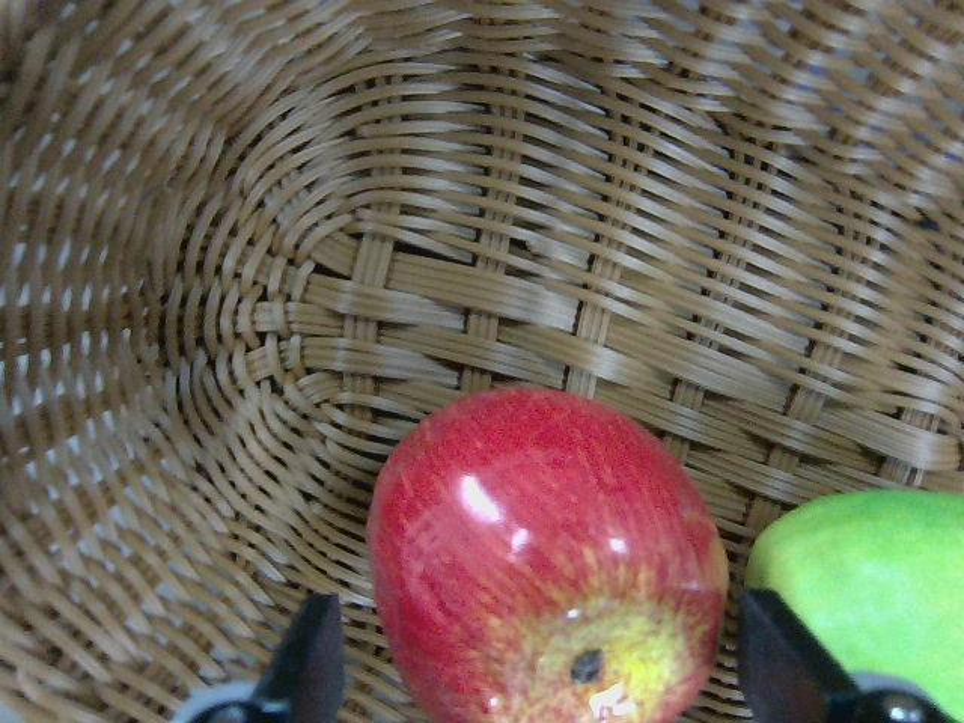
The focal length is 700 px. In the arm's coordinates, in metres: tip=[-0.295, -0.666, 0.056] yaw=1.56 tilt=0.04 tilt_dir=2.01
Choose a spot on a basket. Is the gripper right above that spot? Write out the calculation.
Basket: at (295, 225)
Spot straight below the gripper: (538, 618)
Error right in the picture ≈ -0.060 m
Error up in the picture ≈ 0.093 m
Picture right, in the arm's axes = (cos(yaw), sin(yaw)) = (cos(1.56), sin(1.56)) = (0.011, 1.000)
Picture up, in the arm's axes = (-sin(yaw), cos(yaw)) = (-1.000, 0.011)
Move = error right × picture right + error up × picture up = -0.060 × (0.011, 1.000) + 0.093 × (-1.000, 0.011) = (-0.094, -0.059) m
Target = tip + move = (-0.295, -0.666) + (-0.094, -0.059) = (-0.389, -0.725) m
Length of the move = √((-0.094)² + (-0.059)²) = 0.111 m
Lined up (within 0.02 m)? 0.111 ≥ 0.02, so no
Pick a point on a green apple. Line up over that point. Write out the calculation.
Green apple: at (865, 565)
Spot straight below the gripper: (538, 618)
Error right in the picture ≈ 0.072 m
Error up in the picture ≈ 0.013 m
Picture right, in the arm's axes = (cos(yaw), sin(yaw)) = (cos(1.56), sin(1.56)) = (0.011, 1.000)
Picture up, in the arm's axes = (-sin(yaw), cos(yaw)) = (-1.000, 0.011)
Move = error right × picture right + error up × picture up = 0.072 × (0.011, 1.000) + 0.013 × (-1.000, 0.011) = (-0.012, 0.072) m
Target = tip + move = (-0.295, -0.666) + (-0.012, 0.072) = (-0.307, -0.594) m
Length of the move = √((-0.012)² + 0.072²) = 0.073 m
Lined up before the move (within 0.02 m)? 0.073 ≥ 0.02, so no
